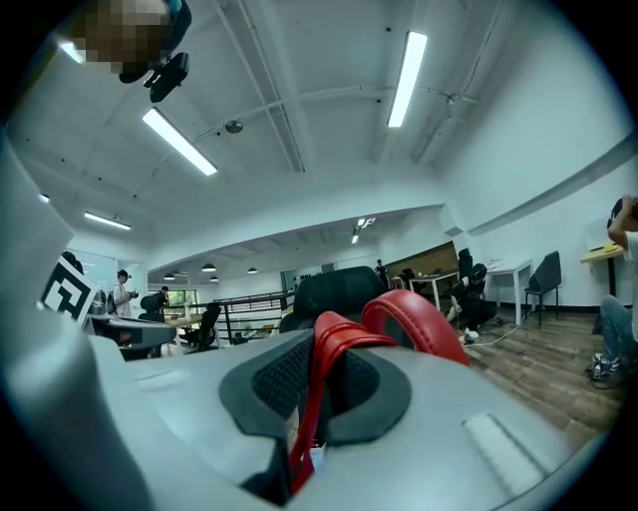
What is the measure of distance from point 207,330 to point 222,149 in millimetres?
3203

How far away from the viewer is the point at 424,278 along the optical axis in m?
3.18

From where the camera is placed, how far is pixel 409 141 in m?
2.27

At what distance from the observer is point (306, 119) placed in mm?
1854

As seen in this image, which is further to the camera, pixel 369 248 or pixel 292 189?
pixel 369 248

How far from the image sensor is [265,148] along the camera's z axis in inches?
90.84

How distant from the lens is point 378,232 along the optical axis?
4.82 meters

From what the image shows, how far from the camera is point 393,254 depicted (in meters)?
4.65

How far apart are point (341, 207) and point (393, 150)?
5.525 ft

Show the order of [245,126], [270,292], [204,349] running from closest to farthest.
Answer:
[245,126], [204,349], [270,292]

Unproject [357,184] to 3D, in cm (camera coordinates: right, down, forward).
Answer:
(76.5, -139.2, 273.5)

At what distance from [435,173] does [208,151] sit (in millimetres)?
4518

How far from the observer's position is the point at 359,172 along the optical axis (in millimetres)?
2765

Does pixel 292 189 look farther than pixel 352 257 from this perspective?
No

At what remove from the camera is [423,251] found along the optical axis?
12.972ft

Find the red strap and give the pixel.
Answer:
(419,325)

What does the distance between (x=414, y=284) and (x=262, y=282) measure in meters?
4.91

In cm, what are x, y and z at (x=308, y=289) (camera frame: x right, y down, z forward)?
(-3.7, 13.2, 56.2)
